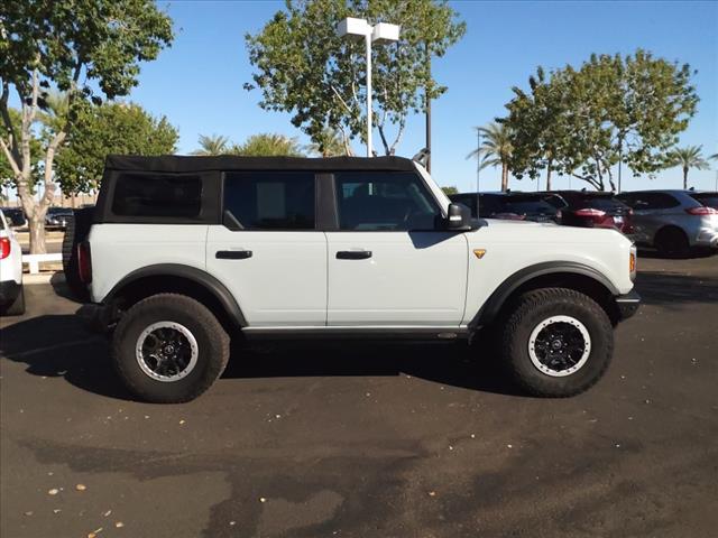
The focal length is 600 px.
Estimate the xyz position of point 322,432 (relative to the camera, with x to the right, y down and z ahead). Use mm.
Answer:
(-240, 1075, 3938)

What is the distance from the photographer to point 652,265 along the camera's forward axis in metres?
12.3

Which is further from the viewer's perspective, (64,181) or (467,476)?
(64,181)

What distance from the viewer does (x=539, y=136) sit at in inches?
1207

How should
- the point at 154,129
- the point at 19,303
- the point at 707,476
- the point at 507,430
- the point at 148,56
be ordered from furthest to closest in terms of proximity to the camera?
the point at 154,129, the point at 148,56, the point at 19,303, the point at 507,430, the point at 707,476

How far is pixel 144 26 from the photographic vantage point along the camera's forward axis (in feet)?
40.4

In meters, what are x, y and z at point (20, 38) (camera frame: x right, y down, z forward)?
(-6.40, -4.36, 11.31)

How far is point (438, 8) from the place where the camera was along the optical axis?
17.7 meters

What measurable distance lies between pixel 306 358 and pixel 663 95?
2824cm

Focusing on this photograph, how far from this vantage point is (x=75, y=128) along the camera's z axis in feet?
44.8

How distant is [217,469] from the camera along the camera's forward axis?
344 centimetres

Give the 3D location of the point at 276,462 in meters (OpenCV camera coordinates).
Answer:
(-0.48, 1.14, 3.51)

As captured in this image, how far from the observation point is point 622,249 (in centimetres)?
439

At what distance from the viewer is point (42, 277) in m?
11.5

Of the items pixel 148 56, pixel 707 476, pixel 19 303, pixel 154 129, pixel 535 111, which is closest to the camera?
pixel 707 476

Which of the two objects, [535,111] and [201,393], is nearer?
[201,393]

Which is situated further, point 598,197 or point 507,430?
point 598,197

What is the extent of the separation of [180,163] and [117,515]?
253 cm

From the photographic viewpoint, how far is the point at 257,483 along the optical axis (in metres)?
3.26

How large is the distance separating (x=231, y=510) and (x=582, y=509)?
5.67 ft

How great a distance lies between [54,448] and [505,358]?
3092mm

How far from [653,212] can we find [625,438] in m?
11.4

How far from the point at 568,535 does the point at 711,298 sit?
22.5 ft
